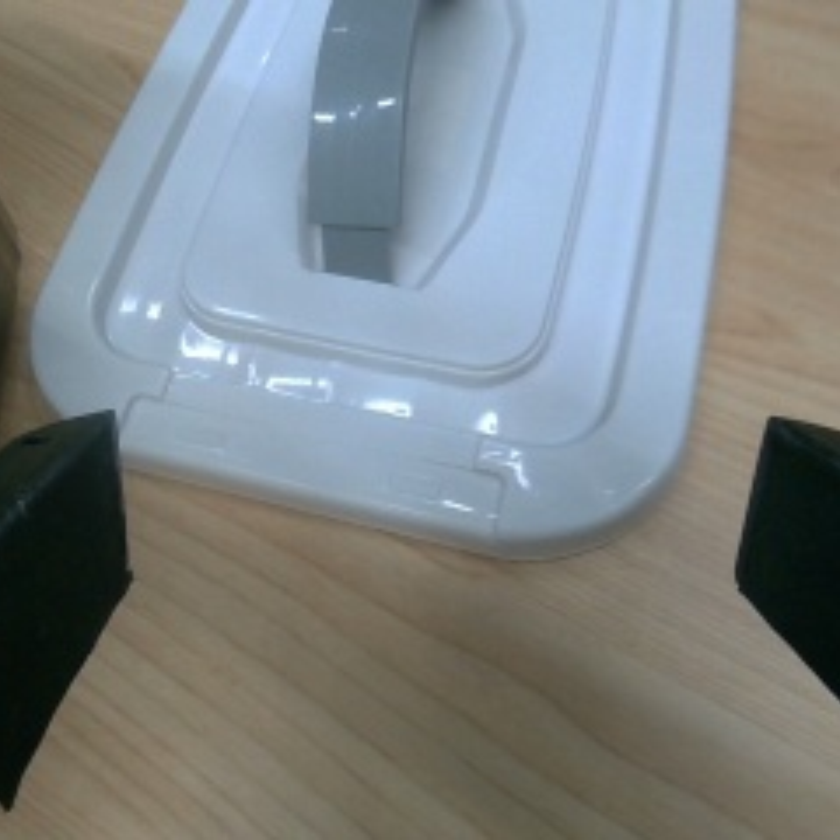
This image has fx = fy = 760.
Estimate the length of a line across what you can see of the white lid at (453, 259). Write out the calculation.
Real size ≈ 16.9 cm
Opposite edges: (82, 215), (708, 290)
Apparent size = √((708 − 82)² + (290 − 215)²) = 630 px
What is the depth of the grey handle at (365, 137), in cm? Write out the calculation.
Real size ≈ 2.3 cm
Opposite edges: (313, 133), (403, 141)
Apparent size = √((403 − 313)² + (141 − 133)²) = 90 px
Depth = focal length × real size ÷ apparent size = 760 × 2.3 ÷ 90 = 19.4 cm
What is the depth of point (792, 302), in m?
0.196
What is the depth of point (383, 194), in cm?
18.5
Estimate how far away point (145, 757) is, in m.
0.164
